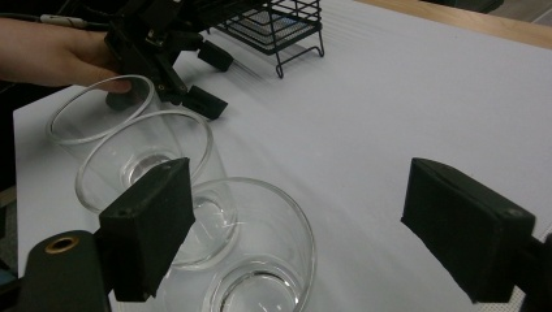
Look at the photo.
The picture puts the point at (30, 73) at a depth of 25 cm.
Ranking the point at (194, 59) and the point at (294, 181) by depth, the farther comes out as the point at (194, 59).
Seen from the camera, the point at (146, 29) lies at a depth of 27 cm.
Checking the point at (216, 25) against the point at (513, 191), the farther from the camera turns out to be the point at (216, 25).
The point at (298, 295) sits 17 cm from the camera.
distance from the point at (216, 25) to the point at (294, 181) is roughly 31 cm
